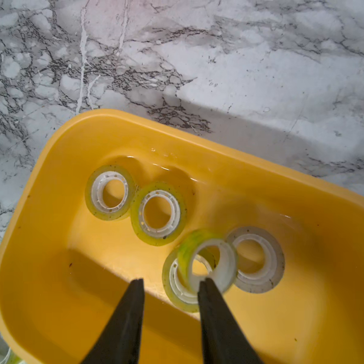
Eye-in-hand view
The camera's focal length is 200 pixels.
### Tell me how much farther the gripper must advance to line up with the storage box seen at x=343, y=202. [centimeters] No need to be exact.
4cm

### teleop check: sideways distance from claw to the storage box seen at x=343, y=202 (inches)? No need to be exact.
4in to the right

